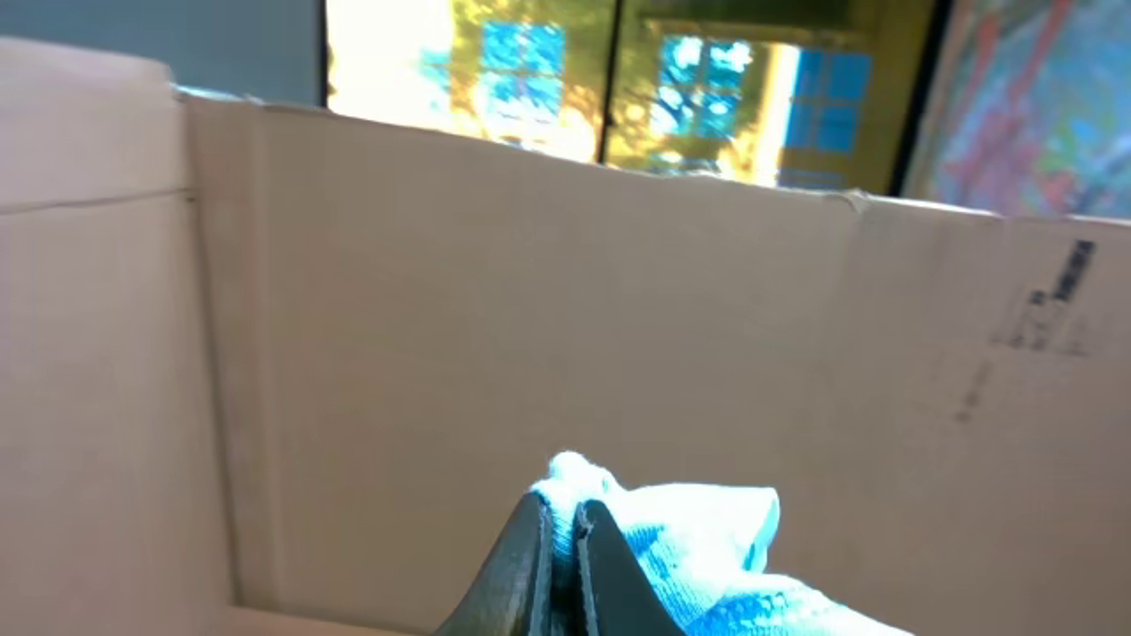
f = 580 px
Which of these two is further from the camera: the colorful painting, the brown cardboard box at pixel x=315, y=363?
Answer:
The more distant is the colorful painting.
